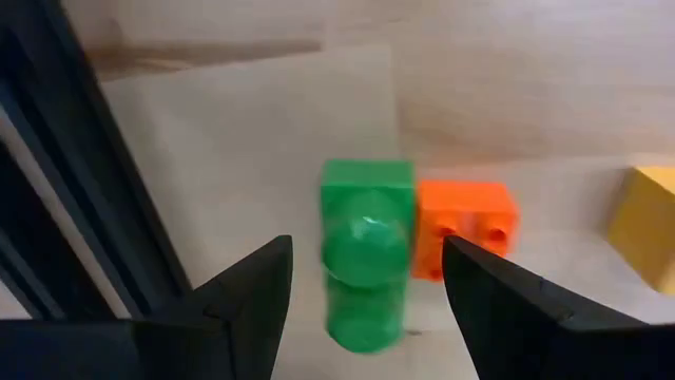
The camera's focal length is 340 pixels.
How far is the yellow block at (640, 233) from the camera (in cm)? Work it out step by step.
Actual size ≈ 3.7 cm
Edge pixels: (640, 166), (640, 276)
Size in pixels = 276 - 166 = 110 px
Distance from the camera = focal length · actual size / size in pixels = 340 · 3.7 / 110 = 11.4 cm
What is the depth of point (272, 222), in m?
0.154
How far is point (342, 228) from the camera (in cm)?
10.0
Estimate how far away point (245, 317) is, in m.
0.064
